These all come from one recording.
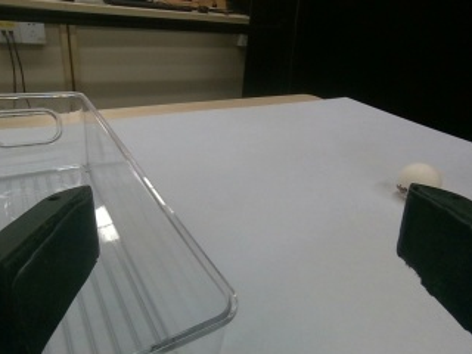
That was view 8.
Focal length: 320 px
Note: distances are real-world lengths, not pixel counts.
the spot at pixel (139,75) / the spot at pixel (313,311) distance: 1.54 metres
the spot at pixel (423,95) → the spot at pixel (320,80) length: 0.44 metres
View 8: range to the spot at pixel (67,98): 0.27 metres
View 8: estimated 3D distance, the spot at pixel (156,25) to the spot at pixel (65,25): 0.37 metres
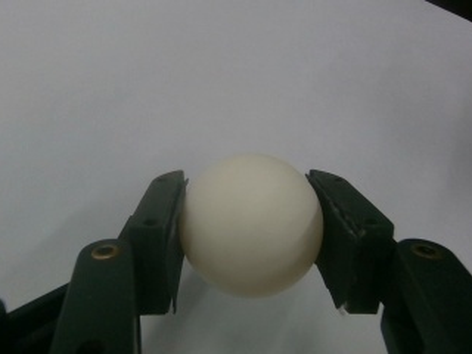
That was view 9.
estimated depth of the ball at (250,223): 0.07 metres
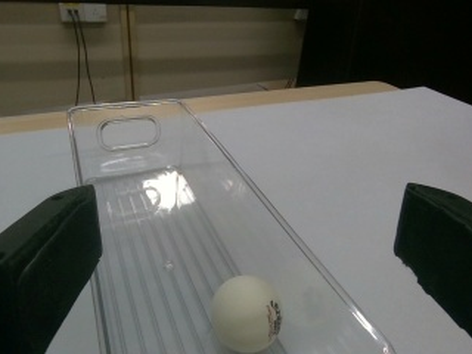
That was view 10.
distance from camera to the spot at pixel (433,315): 0.23 metres
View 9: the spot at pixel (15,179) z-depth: 0.13 metres
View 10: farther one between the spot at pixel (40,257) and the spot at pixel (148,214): The spot at pixel (148,214)
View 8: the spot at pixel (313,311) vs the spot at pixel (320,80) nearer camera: The spot at pixel (313,311)
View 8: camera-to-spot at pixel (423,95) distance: 0.92 metres
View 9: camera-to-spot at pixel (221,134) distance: 0.17 metres
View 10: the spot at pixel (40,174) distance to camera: 0.29 metres
